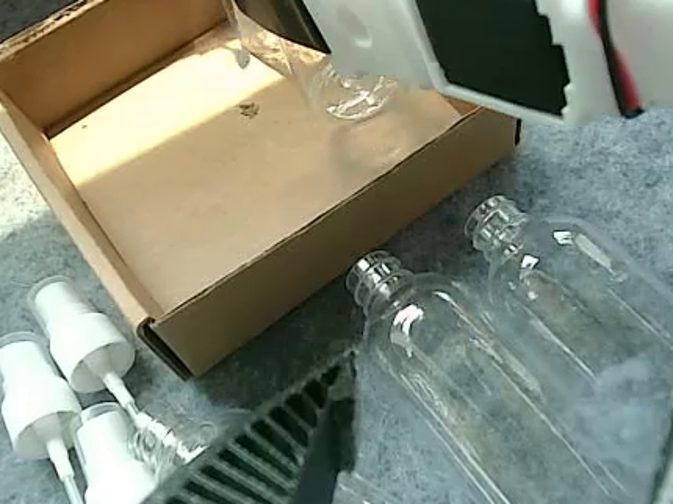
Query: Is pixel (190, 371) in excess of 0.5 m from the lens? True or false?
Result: False
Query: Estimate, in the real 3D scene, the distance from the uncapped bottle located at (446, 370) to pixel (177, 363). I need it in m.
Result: Approximately 0.087 m
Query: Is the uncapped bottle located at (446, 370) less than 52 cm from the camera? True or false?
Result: True
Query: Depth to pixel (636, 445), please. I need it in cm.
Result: Approximately 20.4 cm
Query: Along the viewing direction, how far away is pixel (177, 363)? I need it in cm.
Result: Approximately 23.0 cm
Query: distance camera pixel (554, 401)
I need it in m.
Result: Approximately 0.216 m
